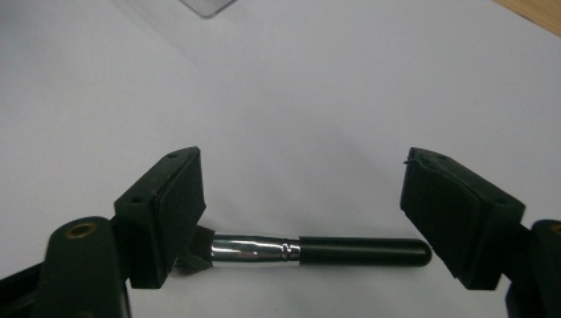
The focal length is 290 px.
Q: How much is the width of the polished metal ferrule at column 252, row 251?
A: Just about 1.7 centimetres.
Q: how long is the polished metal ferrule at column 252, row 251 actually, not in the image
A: I'd put the polished metal ferrule at column 252, row 251 at 5.0 centimetres.
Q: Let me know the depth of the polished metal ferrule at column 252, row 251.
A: 16.6 centimetres, roughly.
